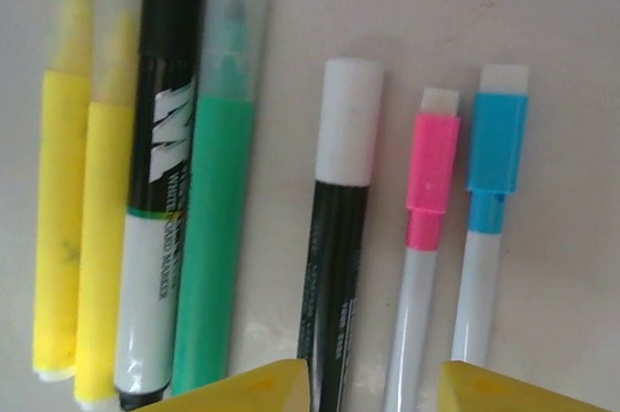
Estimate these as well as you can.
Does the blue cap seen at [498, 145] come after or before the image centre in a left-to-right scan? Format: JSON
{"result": "after"}

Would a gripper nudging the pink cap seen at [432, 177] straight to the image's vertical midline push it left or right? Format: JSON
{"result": "left"}

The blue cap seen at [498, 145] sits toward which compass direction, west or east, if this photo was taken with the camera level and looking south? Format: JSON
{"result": "west"}

